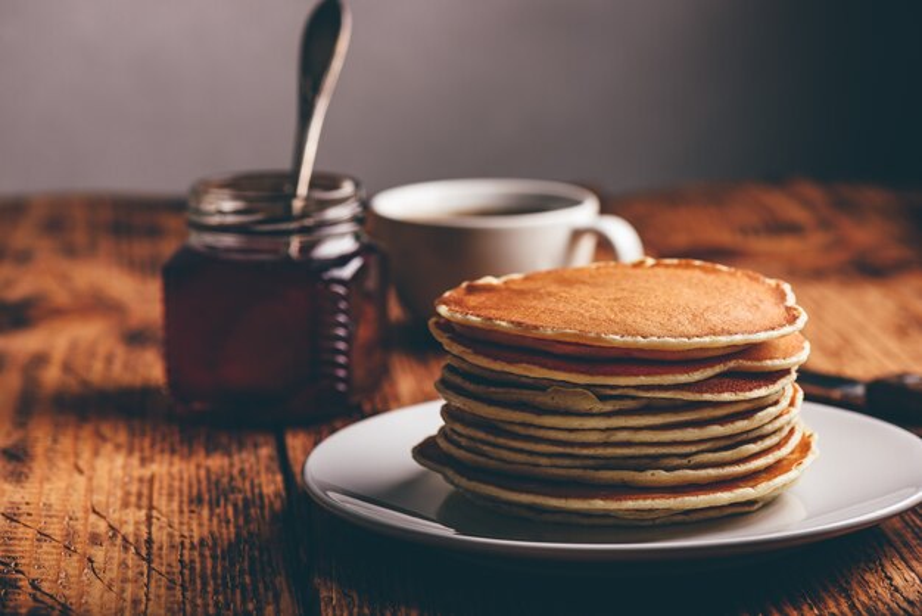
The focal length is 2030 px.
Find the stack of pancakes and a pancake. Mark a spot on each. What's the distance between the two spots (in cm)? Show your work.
Stack of pancakes: at (620, 392), depth ≈ 60.4 cm
Pancake: at (616, 494), depth ≈ 60.6 cm
Offset in the image plane ≈ 3.0 cm
Depth offset = 60.6 - 60.4 = 0.2 cm
Total distance = √(offset in the image plane² + depth offset²) = √(3.0² + 0.2²) = 3.0 cm
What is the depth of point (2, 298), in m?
0.961
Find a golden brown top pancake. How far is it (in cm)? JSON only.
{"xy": [631, 305], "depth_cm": 63.0}
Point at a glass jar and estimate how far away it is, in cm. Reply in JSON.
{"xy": [273, 301], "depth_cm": 75.8}
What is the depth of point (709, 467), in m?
0.614
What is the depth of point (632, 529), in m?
0.608
